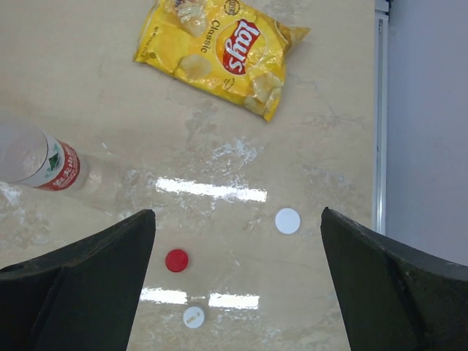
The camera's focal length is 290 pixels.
Can I get the width of the red cap @ column 178, row 257, in inches?
Answer:
Approx. 1.2 inches.
Tell me if the white cap @ column 194, row 314 would slide into a 2 inches opening without touching the sides.
Answer:
Yes.
nearer the camera? the white cap @ column 194, row 314 or the bottle
Answer:
The bottle.
Depth reading at the red cap @ column 178, row 257, in inches?
Answer:
Approx. 15.8 inches.
